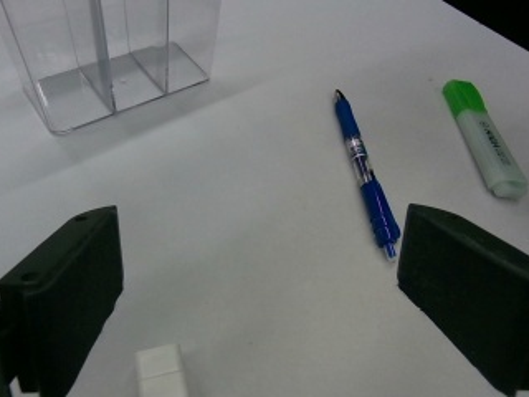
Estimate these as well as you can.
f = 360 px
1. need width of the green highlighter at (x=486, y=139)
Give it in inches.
1.0 inches
